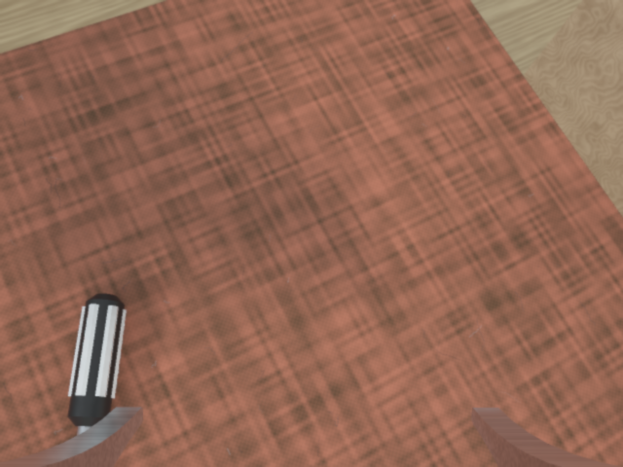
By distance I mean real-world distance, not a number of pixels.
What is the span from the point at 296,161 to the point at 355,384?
98 mm

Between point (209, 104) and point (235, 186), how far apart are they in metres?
0.04

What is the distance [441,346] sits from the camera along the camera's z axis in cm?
24.6

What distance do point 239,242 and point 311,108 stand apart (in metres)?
0.07

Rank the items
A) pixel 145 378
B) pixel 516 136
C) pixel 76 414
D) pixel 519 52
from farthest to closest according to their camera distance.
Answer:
pixel 519 52 > pixel 516 136 > pixel 145 378 > pixel 76 414

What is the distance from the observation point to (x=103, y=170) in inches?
9.94

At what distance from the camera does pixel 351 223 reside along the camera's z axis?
0.26m

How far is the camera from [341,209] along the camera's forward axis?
0.26 metres

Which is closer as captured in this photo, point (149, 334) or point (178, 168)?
point (149, 334)

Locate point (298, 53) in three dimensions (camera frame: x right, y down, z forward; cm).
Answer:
(-0.6, -8.5, 28.5)

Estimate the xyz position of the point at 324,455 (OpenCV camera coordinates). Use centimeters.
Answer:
(0.5, 8.3, 22.6)

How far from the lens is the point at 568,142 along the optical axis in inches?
11.34

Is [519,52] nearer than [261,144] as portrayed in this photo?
No

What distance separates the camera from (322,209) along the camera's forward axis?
0.26m

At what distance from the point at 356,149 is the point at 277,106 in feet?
0.13

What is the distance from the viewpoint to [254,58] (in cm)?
28.1

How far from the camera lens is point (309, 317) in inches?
9.56

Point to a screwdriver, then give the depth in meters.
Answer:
(96,360), 0.213 meters
